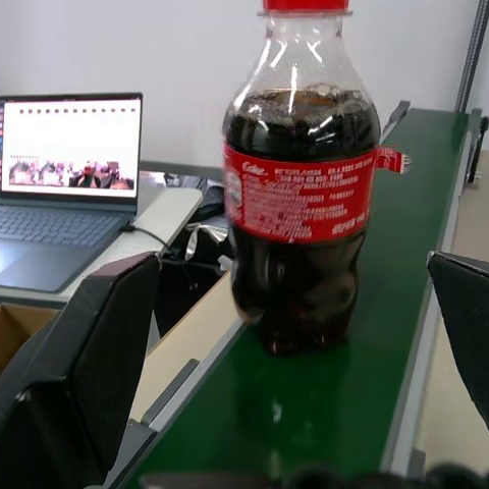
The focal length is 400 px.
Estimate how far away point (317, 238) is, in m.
0.17
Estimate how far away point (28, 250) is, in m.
0.69
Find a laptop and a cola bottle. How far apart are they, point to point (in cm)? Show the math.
Laptop: at (66, 148), depth ≈ 83.2 cm
Cola bottle: at (302, 127), depth ≈ 14.9 cm
Difference across the image ≈ 44.9 cm
Depth difference = 83.2 - 14.9 = 68.3 cm
Distance = √(difference across the image² + depth difference²) = √(44.9² + 68.3²) = 81.7 cm
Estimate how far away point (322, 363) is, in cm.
17.9
